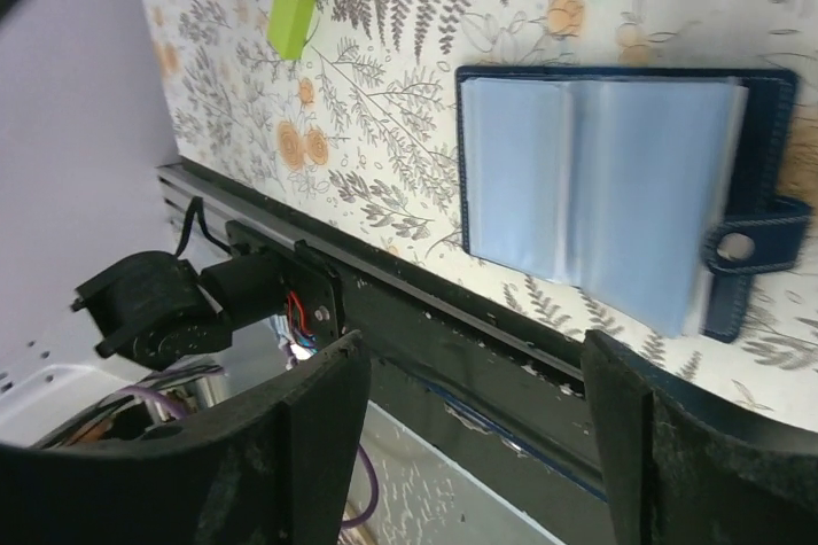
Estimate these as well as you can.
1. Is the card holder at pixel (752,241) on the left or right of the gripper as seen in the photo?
right
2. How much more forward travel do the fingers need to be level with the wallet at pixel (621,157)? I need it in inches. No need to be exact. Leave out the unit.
3
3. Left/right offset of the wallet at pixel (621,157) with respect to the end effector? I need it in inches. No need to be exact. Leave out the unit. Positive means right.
+2
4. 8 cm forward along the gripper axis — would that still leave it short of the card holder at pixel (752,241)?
no
